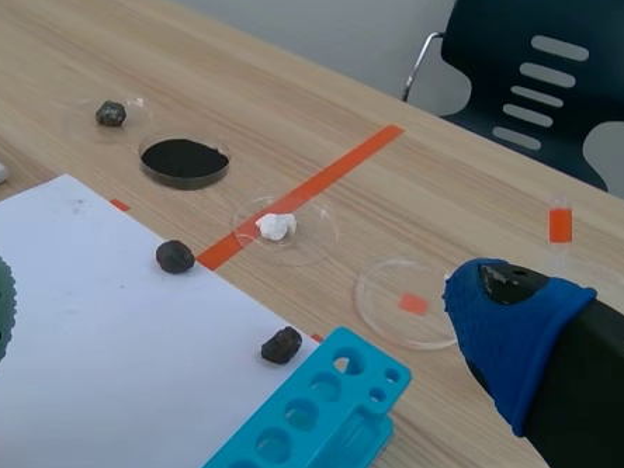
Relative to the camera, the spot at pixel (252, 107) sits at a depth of 641 mm.
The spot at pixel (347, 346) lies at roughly 309 mm from the camera.
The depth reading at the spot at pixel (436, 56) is 1386 mm.
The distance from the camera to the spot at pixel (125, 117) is 575 mm.
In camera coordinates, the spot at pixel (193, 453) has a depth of 321 mm.
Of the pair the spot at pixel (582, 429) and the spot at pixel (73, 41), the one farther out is the spot at pixel (73, 41).
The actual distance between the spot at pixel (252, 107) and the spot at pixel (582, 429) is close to 595 mm.
